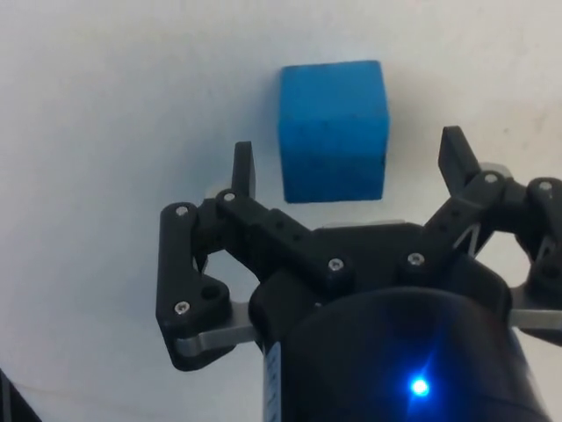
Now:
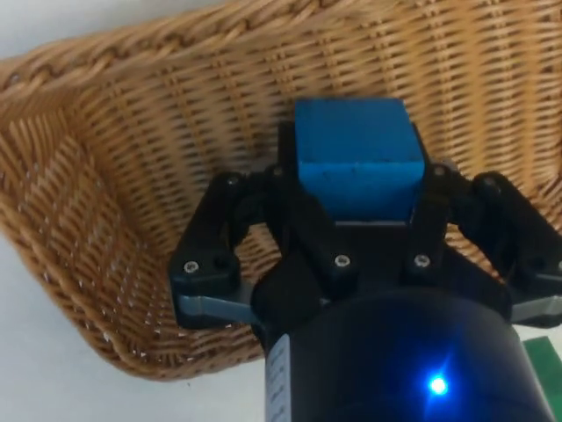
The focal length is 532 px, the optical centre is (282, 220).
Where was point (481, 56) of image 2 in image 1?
out of view
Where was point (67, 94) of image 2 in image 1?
out of view
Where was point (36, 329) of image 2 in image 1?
out of view
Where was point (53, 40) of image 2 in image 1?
out of view
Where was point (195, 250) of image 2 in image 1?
moved
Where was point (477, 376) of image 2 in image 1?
on the gripper
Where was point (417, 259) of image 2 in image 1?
moved
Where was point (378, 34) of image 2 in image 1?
out of view
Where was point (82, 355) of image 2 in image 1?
out of view
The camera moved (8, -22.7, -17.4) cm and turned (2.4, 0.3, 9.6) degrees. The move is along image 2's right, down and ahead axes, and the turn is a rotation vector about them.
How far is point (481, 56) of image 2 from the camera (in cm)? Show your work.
In image 1: out of view, so can't triangulate
Depth by eye ≈ 25.3 cm
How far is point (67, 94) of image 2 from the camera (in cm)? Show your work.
In image 1: out of view, so can't triangulate
Depth by eye ≈ 23.6 cm
